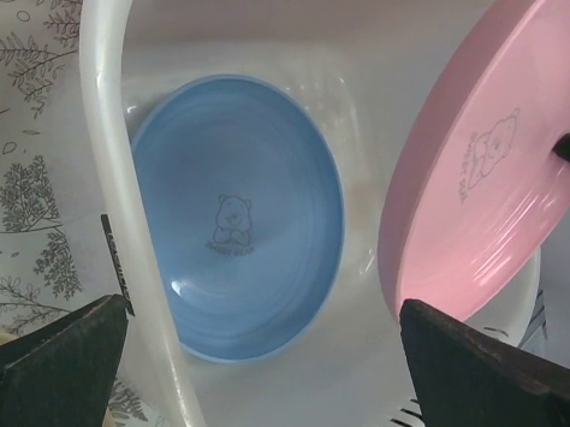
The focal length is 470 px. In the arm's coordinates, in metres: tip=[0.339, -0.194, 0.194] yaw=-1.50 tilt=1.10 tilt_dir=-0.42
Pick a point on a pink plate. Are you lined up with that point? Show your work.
Pink plate: at (557, 59)
Going straight down, the gripper lands at: (65, 285)
Error right in the picture: about 0.148 m
Error up in the picture: about 0.111 m
Picture right, in the arm's axes = (cos(yaw), sin(yaw)) = (cos(-1.50), sin(-1.50)) = (0.071, -0.997)
Picture up, in the arm's axes = (-sin(yaw), cos(yaw)) = (0.997, 0.071)
Move = error right * picture right + error up * picture up = 0.148 * (0.071, -0.997) + 0.111 * (0.997, 0.071) = (0.121, -0.140) m
Goal = tip + move = (0.339, -0.194) + (0.121, -0.140) = (0.460, -0.334) m
Length of the move = sqrt(0.121^2 + (-0.140)^2) = 0.185 m
Lined up (within 0.02 m)? 0.185 >= 0.02, so no
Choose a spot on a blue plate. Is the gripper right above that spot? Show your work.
Blue plate: at (236, 171)
Going straight down, the gripper lands at: (65, 285)
Error right in the picture: about 0.115 m
Error up in the picture: about 0.081 m
Picture right, in the arm's axes = (cos(yaw), sin(yaw)) = (cos(-1.50), sin(-1.50)) = (0.071, -0.997)
Picture up, in the arm's axes = (-sin(yaw), cos(yaw)) = (0.997, 0.071)
Move = error right * picture right + error up * picture up = 0.115 * (0.071, -0.997) + 0.081 * (0.997, 0.071) = (0.089, -0.109) m
Goal = tip + move = (0.339, -0.194) + (0.089, -0.109) = (0.428, -0.303) m
Length of the move = sqrt(0.089^2 + (-0.109)^2) = 0.141 m
Lined up (within 0.02 m)? 0.141 >= 0.02, so no
